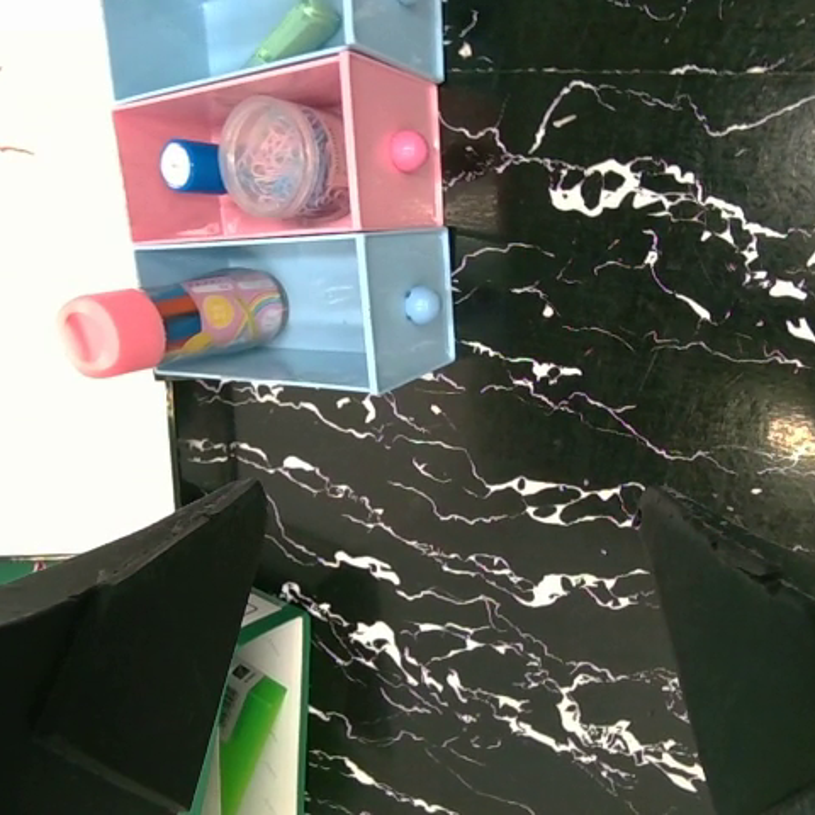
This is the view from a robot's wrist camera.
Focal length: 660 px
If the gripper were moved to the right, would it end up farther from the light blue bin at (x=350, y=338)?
Yes.
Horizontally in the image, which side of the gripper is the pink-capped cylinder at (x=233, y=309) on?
Left.
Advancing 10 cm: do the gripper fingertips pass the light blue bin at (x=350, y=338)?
No.
